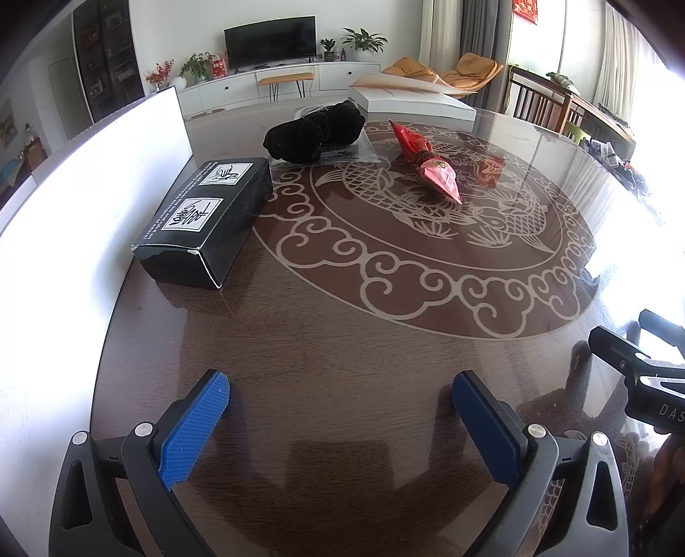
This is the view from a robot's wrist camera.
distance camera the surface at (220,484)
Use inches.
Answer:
3.2 inches.
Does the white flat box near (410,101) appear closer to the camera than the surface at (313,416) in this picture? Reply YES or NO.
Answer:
NO.
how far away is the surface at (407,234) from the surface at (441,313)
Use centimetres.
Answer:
6.2 centimetres.
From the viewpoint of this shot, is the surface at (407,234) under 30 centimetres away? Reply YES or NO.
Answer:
YES.
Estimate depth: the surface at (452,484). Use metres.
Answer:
0.082 metres.
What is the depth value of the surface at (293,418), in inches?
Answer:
4.0 inches.
